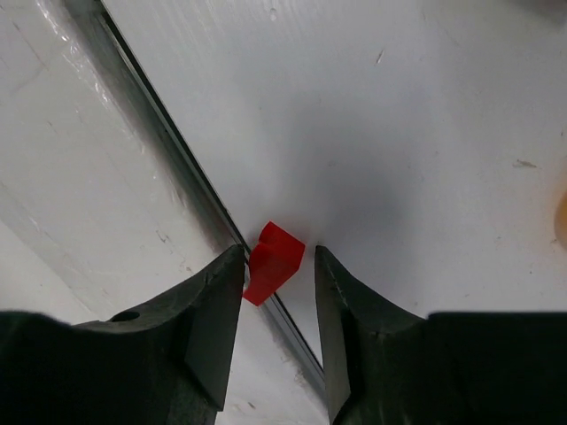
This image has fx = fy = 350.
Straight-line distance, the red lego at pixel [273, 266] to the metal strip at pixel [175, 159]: 5.9 cm.
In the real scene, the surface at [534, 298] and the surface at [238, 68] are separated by 14.4 cm, point to point.
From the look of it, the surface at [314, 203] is 13.7 cm from the camera.
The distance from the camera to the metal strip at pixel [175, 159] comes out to 14.0 cm.
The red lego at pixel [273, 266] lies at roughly 14.3 cm from the camera.
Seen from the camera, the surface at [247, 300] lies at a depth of 16.0 cm.
